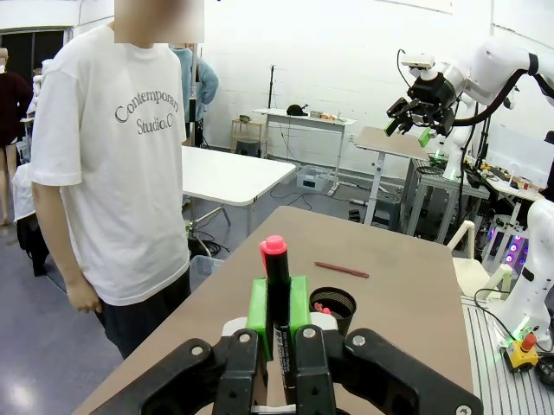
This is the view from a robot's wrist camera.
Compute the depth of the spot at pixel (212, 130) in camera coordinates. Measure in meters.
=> It's about 4.925 m away.
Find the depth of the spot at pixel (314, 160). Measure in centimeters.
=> It's 445.7 cm away.
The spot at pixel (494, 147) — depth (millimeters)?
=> The camera is 2175 mm from the spot at pixel (494, 147).
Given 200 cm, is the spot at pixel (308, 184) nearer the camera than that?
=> no
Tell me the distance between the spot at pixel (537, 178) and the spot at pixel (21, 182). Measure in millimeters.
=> Roughly 3761 mm.
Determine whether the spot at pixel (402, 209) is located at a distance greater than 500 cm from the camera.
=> no
